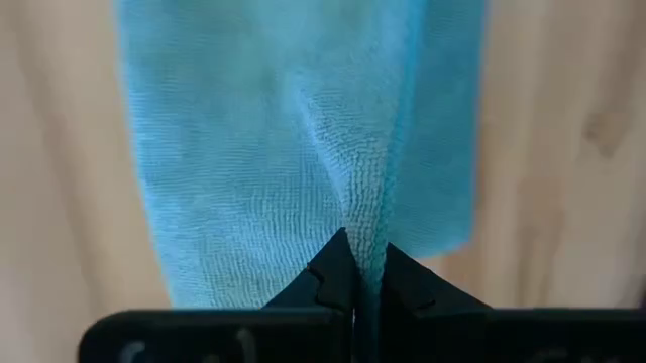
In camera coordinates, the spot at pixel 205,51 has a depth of 13 centimetres.
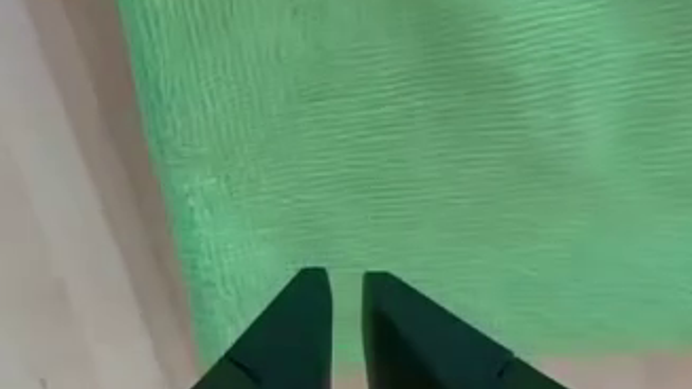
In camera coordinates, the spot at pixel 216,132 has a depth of 15 centimetres.
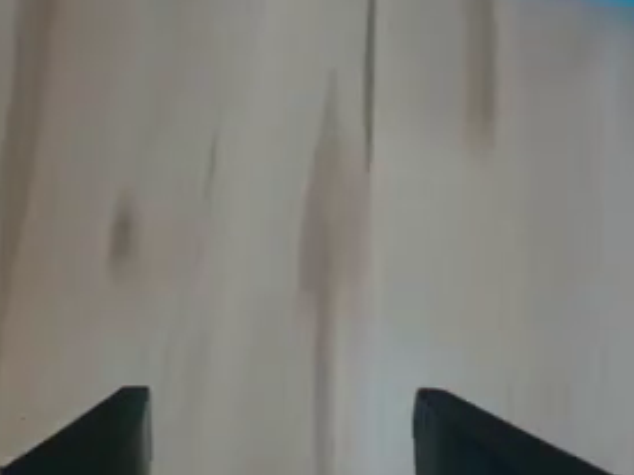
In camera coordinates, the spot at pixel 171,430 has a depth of 23 centimetres.
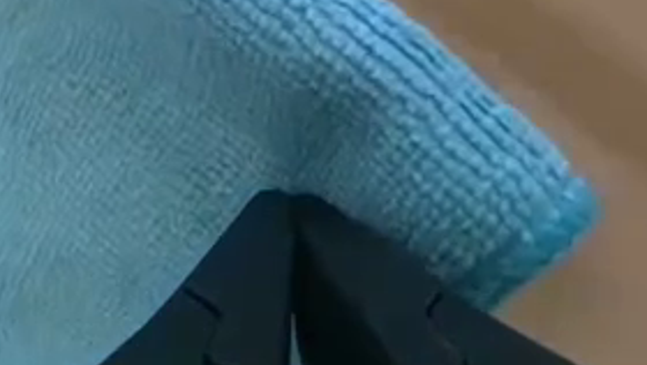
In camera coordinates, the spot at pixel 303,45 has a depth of 10 centimetres.
